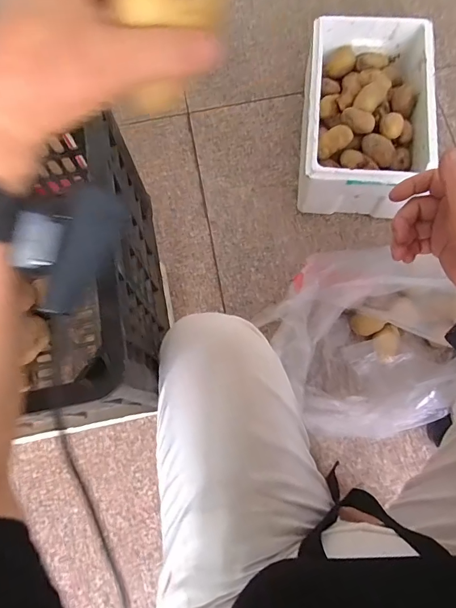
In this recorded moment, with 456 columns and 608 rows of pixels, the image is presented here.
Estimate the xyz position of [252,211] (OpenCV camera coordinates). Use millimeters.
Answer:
(57, -217, 912)

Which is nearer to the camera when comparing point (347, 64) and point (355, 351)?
point (355, 351)

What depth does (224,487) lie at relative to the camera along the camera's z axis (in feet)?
1.226

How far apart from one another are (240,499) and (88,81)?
1.182 feet

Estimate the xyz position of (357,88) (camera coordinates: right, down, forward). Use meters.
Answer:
(0.278, -0.463, 0.838)

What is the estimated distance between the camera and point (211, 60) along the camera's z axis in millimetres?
194

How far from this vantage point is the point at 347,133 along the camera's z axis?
2.541 ft

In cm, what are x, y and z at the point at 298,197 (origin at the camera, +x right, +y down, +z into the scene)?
(16.4, -24.8, 90.7)

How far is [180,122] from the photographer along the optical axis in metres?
0.989

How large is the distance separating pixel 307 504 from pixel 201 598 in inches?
5.40

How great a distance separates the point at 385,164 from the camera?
0.795 metres

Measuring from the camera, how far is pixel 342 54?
921 mm

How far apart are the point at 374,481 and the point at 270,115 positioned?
857 mm

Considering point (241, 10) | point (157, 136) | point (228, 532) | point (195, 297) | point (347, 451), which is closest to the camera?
point (228, 532)

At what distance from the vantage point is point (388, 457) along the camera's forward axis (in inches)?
30.27

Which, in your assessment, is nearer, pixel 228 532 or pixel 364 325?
pixel 228 532

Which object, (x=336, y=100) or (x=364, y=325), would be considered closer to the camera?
(x=364, y=325)

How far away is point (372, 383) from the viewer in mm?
774

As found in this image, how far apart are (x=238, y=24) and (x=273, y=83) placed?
234mm

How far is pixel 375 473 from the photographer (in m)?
0.758

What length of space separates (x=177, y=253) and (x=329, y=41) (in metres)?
0.594

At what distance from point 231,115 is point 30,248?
3.002 ft

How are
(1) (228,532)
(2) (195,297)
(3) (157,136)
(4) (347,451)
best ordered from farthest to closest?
(3) (157,136) > (2) (195,297) > (4) (347,451) > (1) (228,532)
